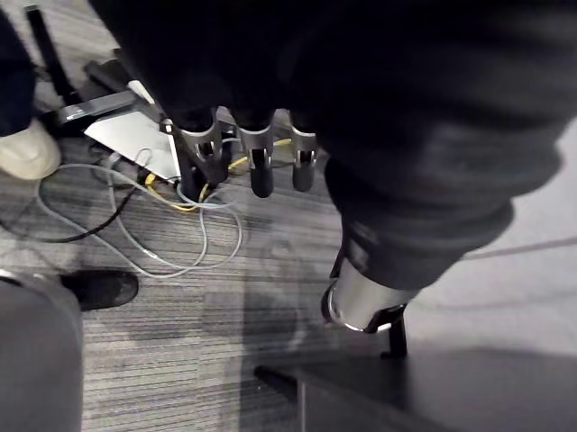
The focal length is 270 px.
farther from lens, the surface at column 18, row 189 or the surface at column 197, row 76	surface at column 18, row 189
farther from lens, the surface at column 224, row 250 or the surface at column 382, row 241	surface at column 224, row 250
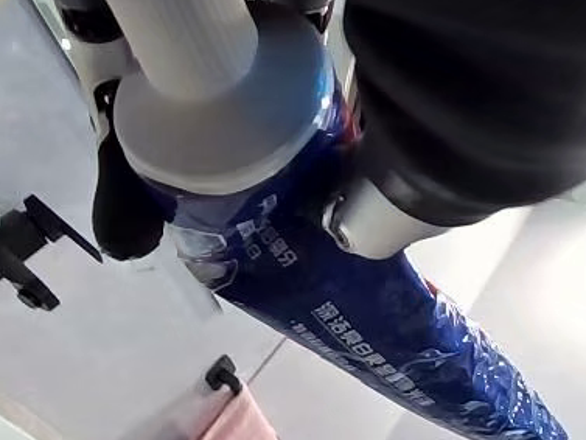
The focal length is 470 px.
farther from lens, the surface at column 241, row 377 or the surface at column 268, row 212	surface at column 241, row 377
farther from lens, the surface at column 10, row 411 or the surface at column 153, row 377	surface at column 153, row 377
